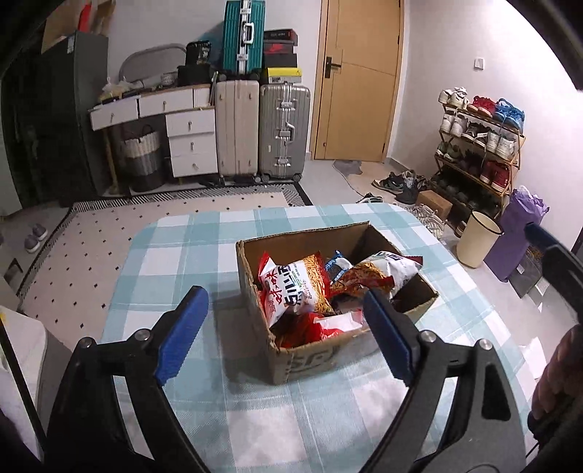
From the viewpoint of this photo, the checked counter located at (182,255) is 38.1 cm away.
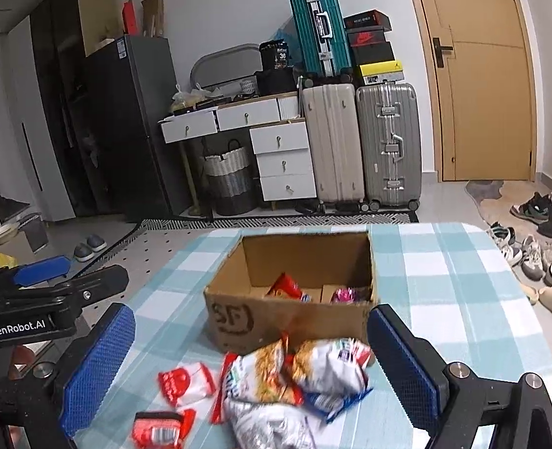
From the viewpoint of this photo, the point at (323,79) is 158.0 cm away.
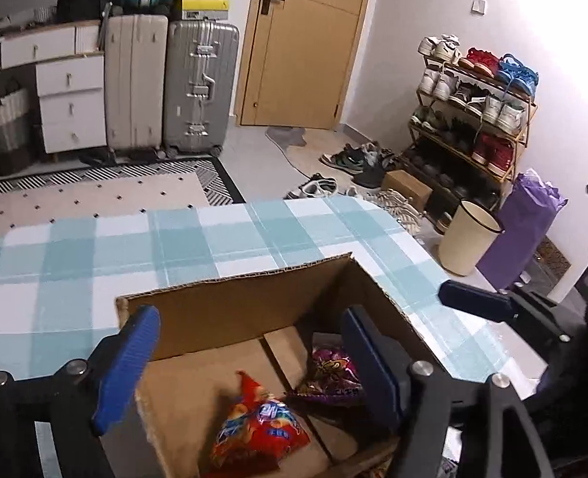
From the viewpoint of this photo, the cardboard box located at (239,312) is 23.2 cm away.
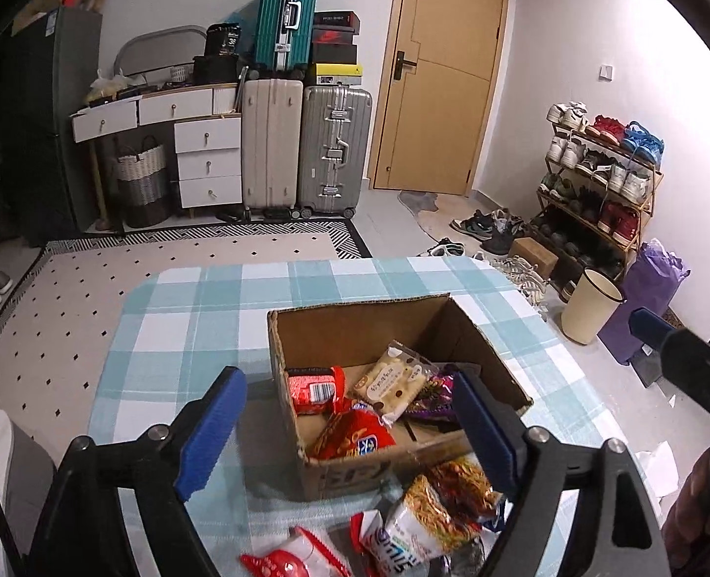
From the viewpoint of this photo, the purple packet located at (432,398) is 28.3 cm away.
